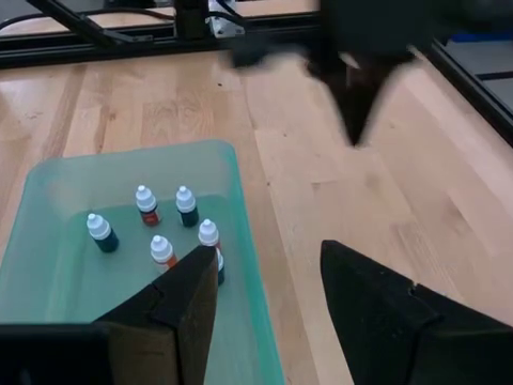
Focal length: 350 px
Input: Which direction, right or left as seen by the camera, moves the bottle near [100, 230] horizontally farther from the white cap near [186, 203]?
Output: left
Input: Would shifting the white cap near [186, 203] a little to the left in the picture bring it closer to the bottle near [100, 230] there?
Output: yes
